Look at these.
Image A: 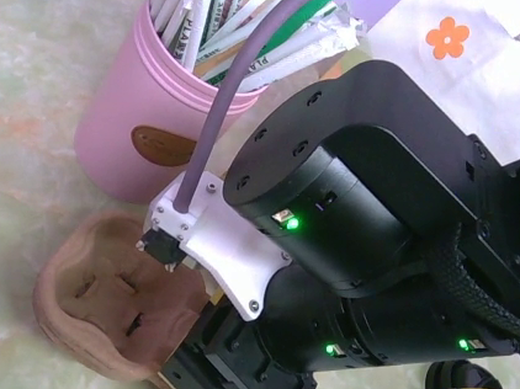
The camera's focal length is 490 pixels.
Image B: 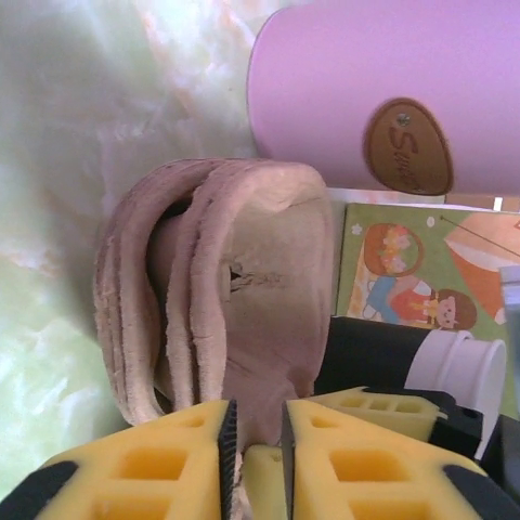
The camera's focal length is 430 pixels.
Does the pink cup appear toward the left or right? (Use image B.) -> right
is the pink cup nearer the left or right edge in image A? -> left
